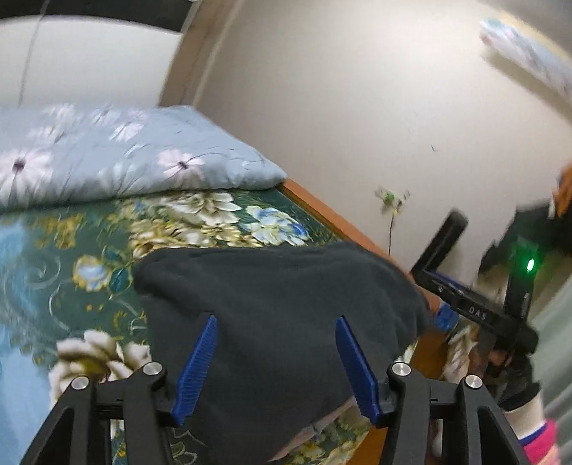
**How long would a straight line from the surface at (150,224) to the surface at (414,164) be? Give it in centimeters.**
about 169.6 centimeters

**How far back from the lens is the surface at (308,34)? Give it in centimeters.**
about 193.5 centimeters

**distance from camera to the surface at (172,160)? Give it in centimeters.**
about 64.0 centimeters

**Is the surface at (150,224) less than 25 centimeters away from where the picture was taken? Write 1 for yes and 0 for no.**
0

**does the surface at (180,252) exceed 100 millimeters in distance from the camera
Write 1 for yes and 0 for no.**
1

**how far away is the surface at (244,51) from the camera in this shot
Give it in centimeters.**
about 242.8 centimeters

